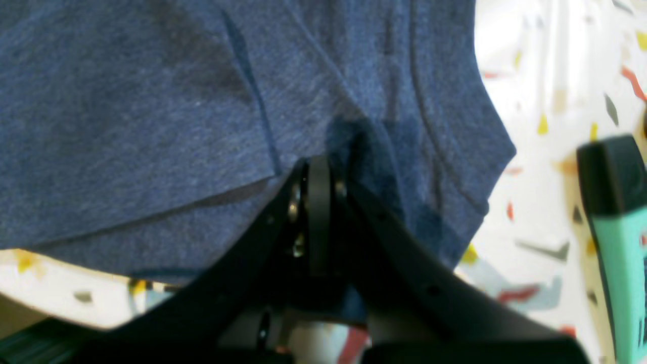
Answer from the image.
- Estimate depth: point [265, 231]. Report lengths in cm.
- Roughly 7.7 centimeters
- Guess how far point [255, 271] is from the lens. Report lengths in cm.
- Roughly 6.3 centimeters
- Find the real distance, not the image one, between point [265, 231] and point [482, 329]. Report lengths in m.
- Roughly 0.054 meters
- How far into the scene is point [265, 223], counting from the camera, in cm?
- Roughly 8.1 centimeters
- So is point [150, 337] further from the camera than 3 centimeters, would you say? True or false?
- True
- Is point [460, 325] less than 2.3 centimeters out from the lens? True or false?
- False
